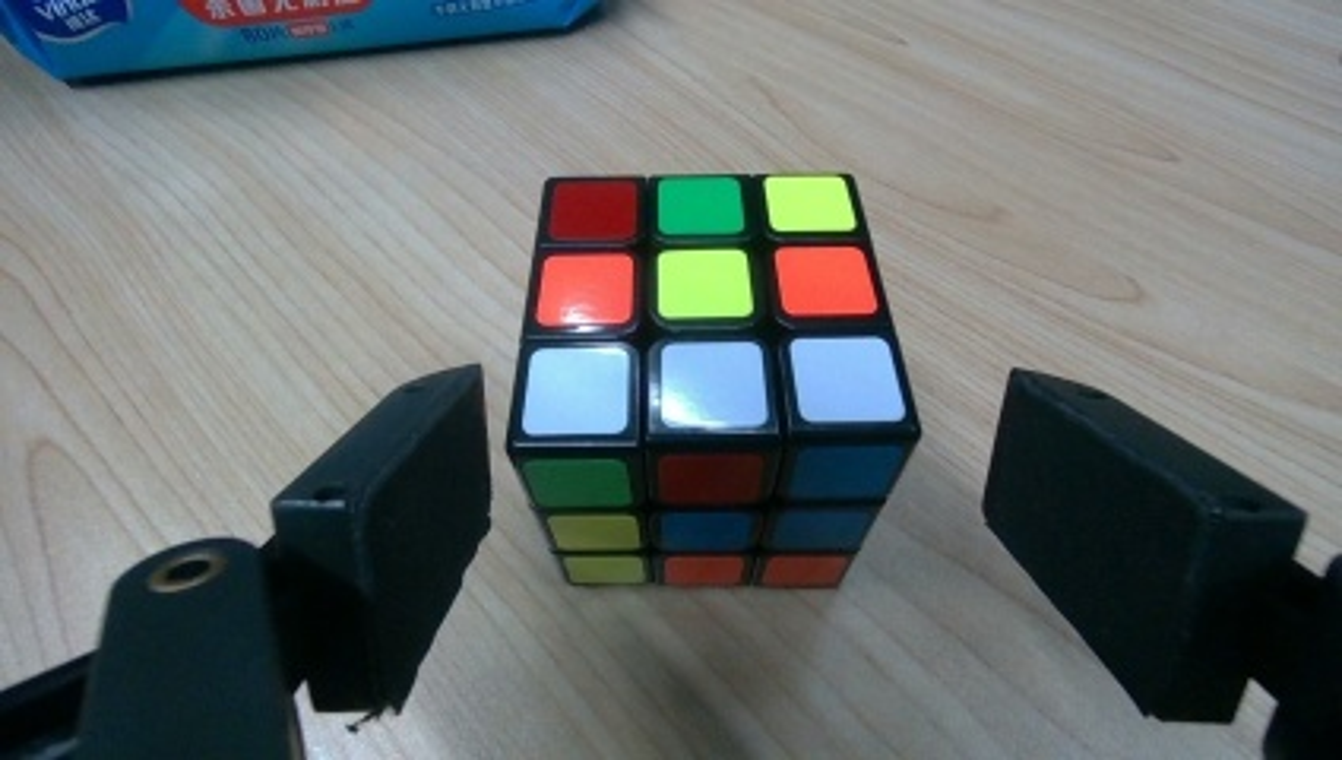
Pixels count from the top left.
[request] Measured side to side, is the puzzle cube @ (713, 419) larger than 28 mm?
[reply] Yes
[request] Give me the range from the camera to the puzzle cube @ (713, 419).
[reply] Roughly 3.1 in.
